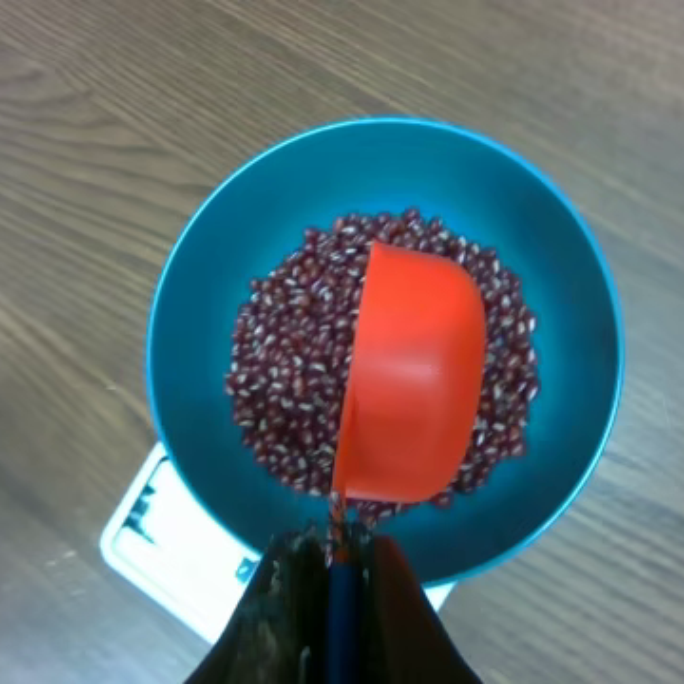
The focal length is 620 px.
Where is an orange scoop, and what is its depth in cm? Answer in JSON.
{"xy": [420, 325], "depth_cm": 13.0}
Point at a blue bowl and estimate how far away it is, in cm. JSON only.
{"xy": [369, 164], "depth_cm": 24.7}
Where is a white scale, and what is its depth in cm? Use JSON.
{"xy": [171, 550], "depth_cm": 29.5}
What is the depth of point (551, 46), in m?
0.336
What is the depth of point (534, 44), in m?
0.338
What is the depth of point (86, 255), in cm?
34.4
